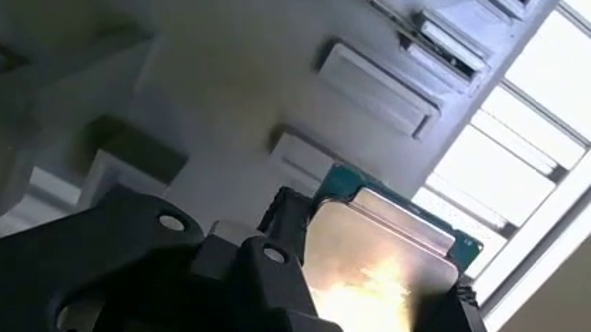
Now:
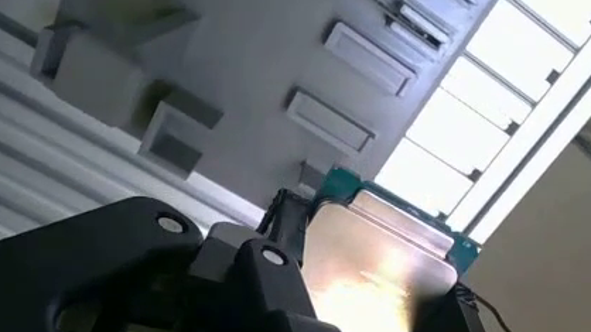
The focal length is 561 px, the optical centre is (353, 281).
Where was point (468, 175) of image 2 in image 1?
[500, 231]
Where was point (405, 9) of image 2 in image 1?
[427, 26]
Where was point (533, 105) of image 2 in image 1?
[588, 146]
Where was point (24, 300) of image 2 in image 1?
on the gripper
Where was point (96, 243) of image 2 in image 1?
on the gripper
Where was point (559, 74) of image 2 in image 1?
out of view
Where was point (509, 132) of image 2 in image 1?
[555, 178]
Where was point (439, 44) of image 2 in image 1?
[471, 73]
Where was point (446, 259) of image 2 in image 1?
moved
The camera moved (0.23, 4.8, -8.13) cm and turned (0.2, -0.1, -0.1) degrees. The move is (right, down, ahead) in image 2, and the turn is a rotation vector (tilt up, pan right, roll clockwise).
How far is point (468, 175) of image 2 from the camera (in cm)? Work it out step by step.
Match in image 1: (500, 231)
Lens distortion: small
Without the rotation = (500, 231) rotated by (-0.2, 0.1, 0.1) degrees = (501, 233)
Disparity in y = 233 - 175 = 58 px
Pixels from centre = 233 - 281 = -48 px
Depth = (focal length * move down - pixels from centre * move ahead) / disparity = (561 * 4.8 - (-48) * (-8.13)) / 58 = (2692.8 - 390.24) / 58 = 2302.56 / 58 = 39.7 cm
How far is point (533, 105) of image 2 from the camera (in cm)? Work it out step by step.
Match in image 1: (588, 146)
Lens distortion: small
Without the rotation = (588, 146) rotated by (-0.2, 0.1, 0.1) degrees = (589, 148)
Disparity in x = 589 - 533 = 56 px
Pixels from centre = 589 - 353 = 236 px
Depth = (focal length * move right - pixels from centre * move ahead) / disparity = (561 * 0.23 - 236 * (-8.13)) / 56 = (129.03 - (-1918.68)) / 56 = 2047.71 / 56 = 36.6 cm
